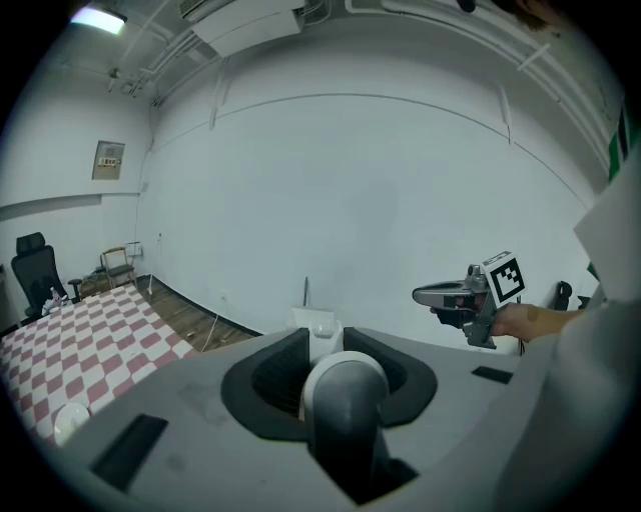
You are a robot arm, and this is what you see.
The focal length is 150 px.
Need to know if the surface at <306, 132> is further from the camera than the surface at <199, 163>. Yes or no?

no

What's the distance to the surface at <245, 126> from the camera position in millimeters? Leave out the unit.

928

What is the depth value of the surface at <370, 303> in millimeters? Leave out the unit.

1001

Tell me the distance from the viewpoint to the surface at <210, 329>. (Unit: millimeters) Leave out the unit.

1255

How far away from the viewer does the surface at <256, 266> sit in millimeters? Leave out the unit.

1144

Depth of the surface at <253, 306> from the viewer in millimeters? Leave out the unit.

1238

